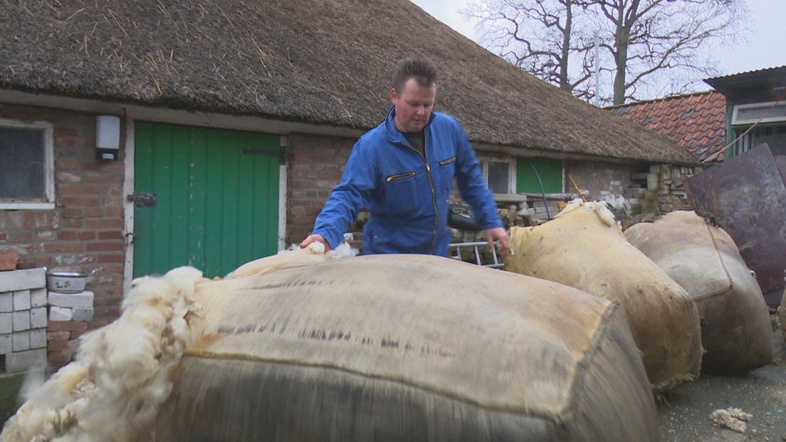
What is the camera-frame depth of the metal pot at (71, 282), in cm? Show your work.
Opposite edges: (46, 279), (88, 282)
Real span across the line of sight ≈ 31.8 cm
Apparent span = √((88 − 46)² + (282 − 279)²) = 42 px
Focal length ≈ 550 px
Distance from the camera = focal length × real span / apparent span = 550 × 31.8 / 42 = 416.4 cm
